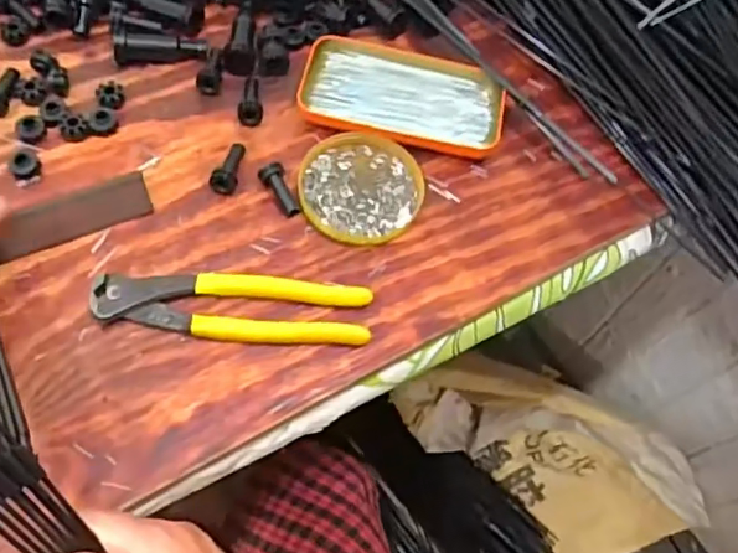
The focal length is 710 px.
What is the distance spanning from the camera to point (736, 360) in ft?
3.072

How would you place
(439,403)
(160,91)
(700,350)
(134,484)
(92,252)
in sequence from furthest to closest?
(439,403) > (700,350) > (160,91) > (92,252) > (134,484)

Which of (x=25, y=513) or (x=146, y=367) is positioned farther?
(x=146, y=367)

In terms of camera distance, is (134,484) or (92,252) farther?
(92,252)

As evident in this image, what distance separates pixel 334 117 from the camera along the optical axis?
510mm

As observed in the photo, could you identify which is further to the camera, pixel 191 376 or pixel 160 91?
pixel 160 91

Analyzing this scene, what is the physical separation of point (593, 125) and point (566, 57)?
0.190ft

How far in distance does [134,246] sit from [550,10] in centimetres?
36.1

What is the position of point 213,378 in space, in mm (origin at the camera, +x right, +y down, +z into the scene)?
(-91, 60, 413)

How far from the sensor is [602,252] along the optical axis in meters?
0.513

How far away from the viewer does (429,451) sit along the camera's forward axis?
3.608ft

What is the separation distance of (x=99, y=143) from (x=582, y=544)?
970mm

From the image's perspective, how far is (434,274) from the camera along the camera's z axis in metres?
0.467

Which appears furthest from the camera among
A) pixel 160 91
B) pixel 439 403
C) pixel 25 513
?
pixel 439 403

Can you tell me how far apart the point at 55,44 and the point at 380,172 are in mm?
262

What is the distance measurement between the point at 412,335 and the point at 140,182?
0.651 feet

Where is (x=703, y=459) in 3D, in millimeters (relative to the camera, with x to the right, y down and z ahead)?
(489, 267, 1063)

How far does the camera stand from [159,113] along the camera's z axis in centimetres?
49.9

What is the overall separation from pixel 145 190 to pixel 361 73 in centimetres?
18.6

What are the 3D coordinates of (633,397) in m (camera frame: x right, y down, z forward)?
(0.424, 0.194, 1.164)

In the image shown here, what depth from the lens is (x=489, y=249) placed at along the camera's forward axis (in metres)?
0.479

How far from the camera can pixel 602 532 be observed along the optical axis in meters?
1.125

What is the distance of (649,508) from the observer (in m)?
1.106
